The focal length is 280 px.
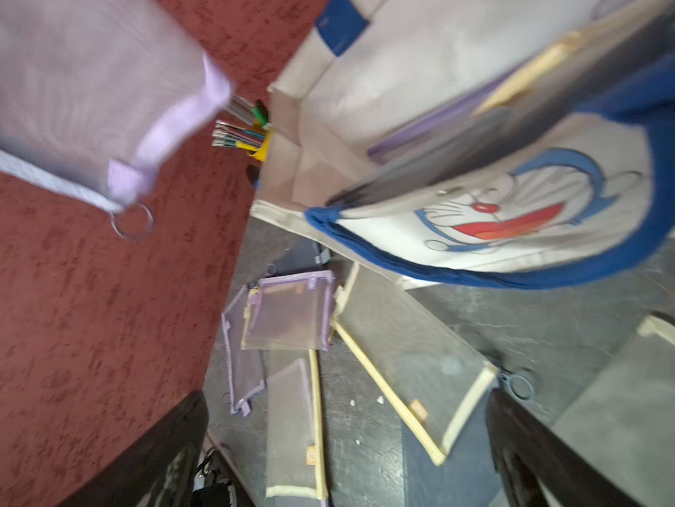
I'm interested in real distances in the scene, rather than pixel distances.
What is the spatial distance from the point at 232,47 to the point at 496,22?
1.728ft

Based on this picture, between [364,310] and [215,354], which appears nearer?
[364,310]

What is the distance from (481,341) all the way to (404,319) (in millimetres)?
96

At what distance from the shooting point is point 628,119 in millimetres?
92

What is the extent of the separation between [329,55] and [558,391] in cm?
35.6

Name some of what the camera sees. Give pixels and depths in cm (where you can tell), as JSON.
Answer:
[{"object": "pen cup", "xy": [263, 149]}, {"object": "metal key ring", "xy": [132, 223]}, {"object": "blue handle", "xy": [663, 175], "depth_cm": 11.6}, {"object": "bag", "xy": [379, 110], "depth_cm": 31.2}]

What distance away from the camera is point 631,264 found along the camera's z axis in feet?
0.548

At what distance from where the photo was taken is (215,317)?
79.5 centimetres

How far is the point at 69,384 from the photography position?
1.974ft

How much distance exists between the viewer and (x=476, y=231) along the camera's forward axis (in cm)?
22.8

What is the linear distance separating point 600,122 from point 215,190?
0.794 m

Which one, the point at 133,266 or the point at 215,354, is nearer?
the point at 133,266

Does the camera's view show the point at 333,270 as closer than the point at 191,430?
No

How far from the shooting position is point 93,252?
0.604 metres

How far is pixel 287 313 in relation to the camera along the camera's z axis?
0.511 meters

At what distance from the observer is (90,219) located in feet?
1.949

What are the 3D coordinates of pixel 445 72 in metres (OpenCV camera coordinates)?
(0.110, -0.173, 0.286)

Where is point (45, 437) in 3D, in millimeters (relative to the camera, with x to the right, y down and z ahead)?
(-591, 346, 586)
